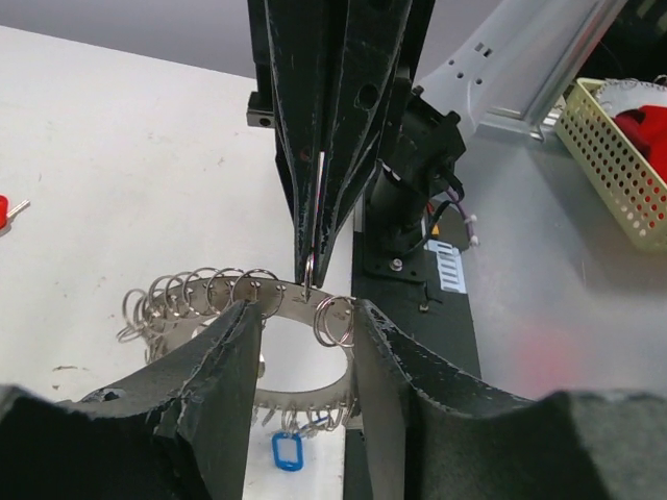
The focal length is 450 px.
Depth to the blue key at [287, 451], please. Report lengths in inches. Format: JSON
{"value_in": 13.6}
In the actual world, the surface at [158, 405] is how far from the surface at [370, 308]? Report lengths in inches. Format: JSON
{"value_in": 3.1}
What is the true 3D distance from the blue key at [287, 451] to the surface at [247, 145]? Report lengths in inches. Format: JSON
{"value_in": 14.6}
